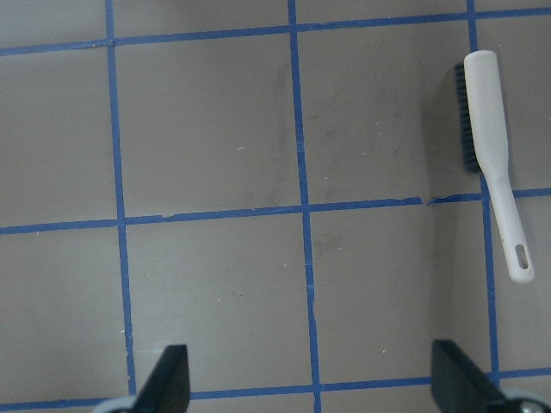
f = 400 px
Question: How far is pixel x=123, y=294 from pixel x=435, y=350, in mm?
Answer: 471 mm

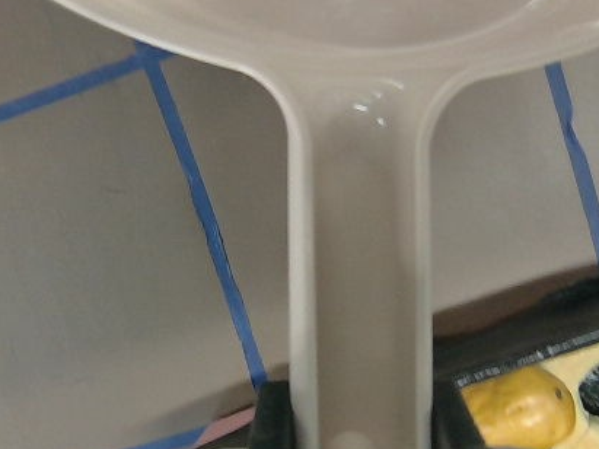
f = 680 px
Question: How far is pixel x=335, y=241 from pixel x=212, y=397, in mm?
Answer: 320 mm

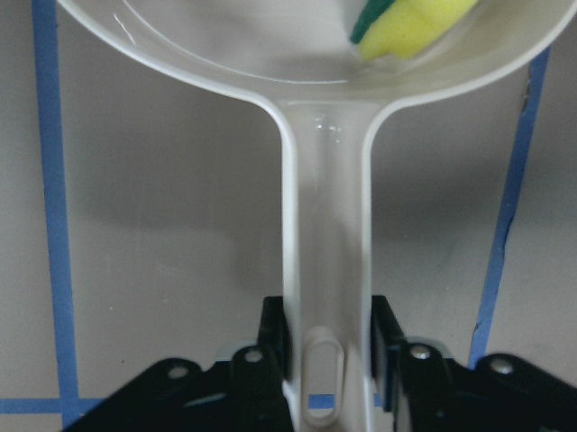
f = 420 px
Question: How far is pixel x=330, y=233 from pixel x=550, y=349, in mm?
Answer: 203 mm

